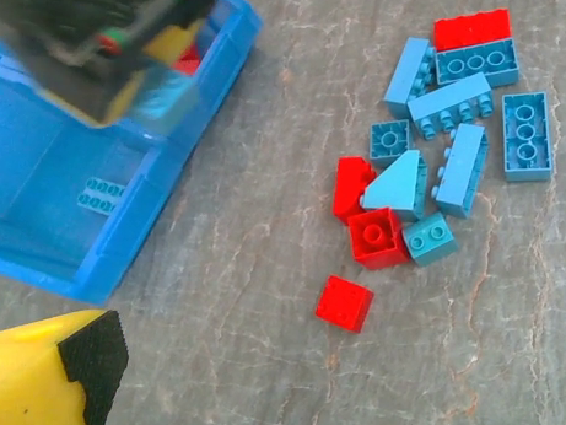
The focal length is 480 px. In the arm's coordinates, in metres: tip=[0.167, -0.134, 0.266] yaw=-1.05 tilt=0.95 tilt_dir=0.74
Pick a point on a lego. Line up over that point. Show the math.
Lego: at (459, 177)
Where the gripper would land: (479, 378)
Error right in the picture ≈ 0.004 m
Error up in the picture ≈ 0.130 m
Picture right, in the arm's axes = (cos(yaw), sin(yaw)) = (cos(-1.05), sin(-1.05)) = (0.498, -0.867)
Picture up, in the arm's axes = (-sin(yaw), cos(yaw)) = (0.867, 0.498)
Move = error right × picture right + error up × picture up = 0.004 × (0.498, -0.867) + 0.130 × (0.867, 0.498) = (0.115, 0.061) m
Goal = tip + move = (0.167, -0.134) + (0.115, 0.061) = (0.282, -0.073) m
Length of the move = √(0.115² + 0.061²) = 0.130 m
Lined up to begin with (within 0.02 m)? 0.130 ≥ 0.02, so no
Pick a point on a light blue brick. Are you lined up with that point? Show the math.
Light blue brick: at (462, 101)
Where the gripper would land: (479, 378)
Error right in the picture ≈ 0.013 m (measured parallel to the ground, though from here the point appears left of the landing spot)
Error up in the picture ≈ 0.193 m
Picture right, in the arm's axes = (cos(yaw), sin(yaw)) = (cos(-1.05), sin(-1.05)) = (0.498, -0.867)
Picture up, in the arm's axes = (-sin(yaw), cos(yaw)) = (0.867, 0.498)
Move = error right × picture right + error up × picture up = 0.013 × (0.498, -0.867) + 0.193 × (0.867, 0.498) = (0.174, 0.085) m
Goal = tip + move = (0.167, -0.134) + (0.174, 0.085) = (0.341, -0.049) m
Length of the move = √(0.174² + 0.085²) = 0.194 m
Lined up (within 0.02 m)? 0.194 ≥ 0.02, so no
